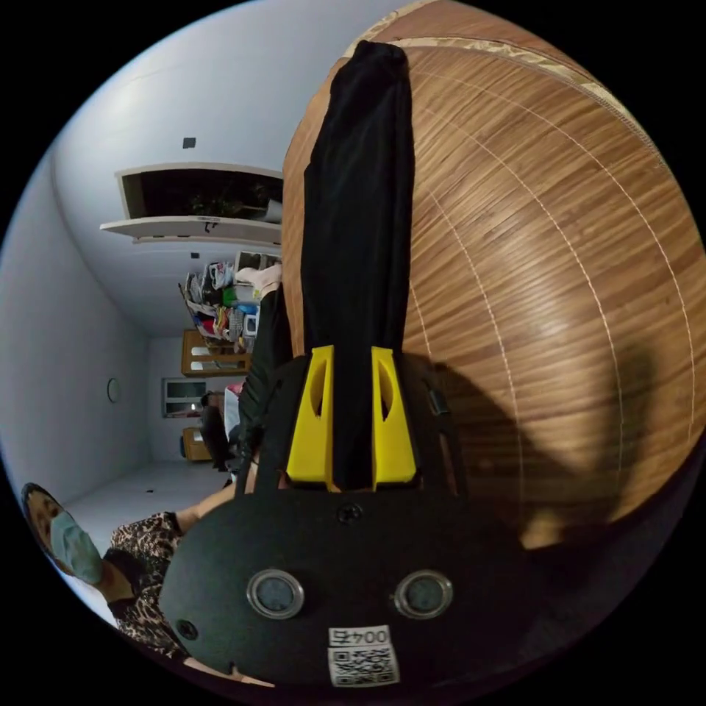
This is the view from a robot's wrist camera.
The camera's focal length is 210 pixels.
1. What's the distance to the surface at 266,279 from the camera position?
0.70 metres
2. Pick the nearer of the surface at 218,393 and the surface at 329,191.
The surface at 329,191
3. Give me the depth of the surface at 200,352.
3.82 metres
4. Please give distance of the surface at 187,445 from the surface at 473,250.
4.99 metres
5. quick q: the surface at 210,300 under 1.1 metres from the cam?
No
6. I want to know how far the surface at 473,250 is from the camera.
0.13 metres
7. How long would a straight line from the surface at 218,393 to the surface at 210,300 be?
2.36 metres
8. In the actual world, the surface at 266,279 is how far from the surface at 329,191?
0.49 metres
